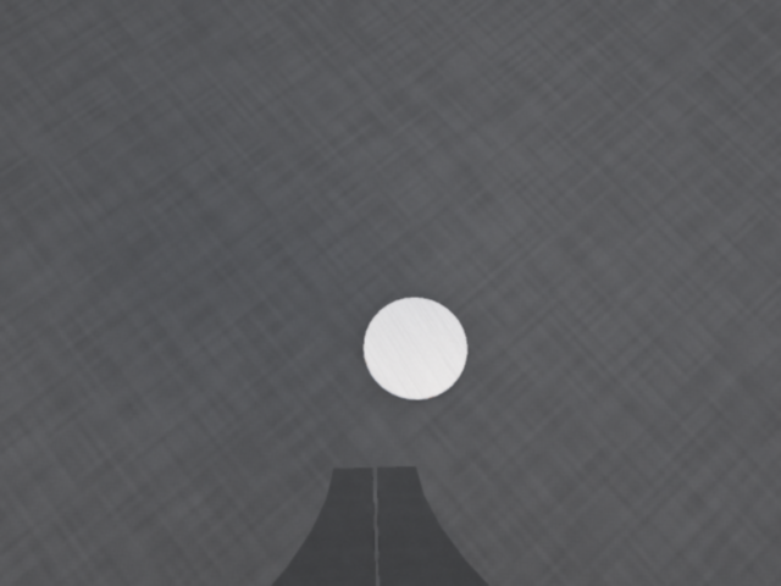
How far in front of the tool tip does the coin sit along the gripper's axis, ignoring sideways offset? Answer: 2 in
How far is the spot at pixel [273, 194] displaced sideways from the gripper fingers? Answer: left 1 in
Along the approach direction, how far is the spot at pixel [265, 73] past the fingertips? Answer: 4 in
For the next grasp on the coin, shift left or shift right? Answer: right
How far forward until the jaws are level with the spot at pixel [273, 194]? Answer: 3 in
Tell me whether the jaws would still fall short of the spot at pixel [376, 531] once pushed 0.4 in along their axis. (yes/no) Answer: yes
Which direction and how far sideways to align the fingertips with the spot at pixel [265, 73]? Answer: left 1 in
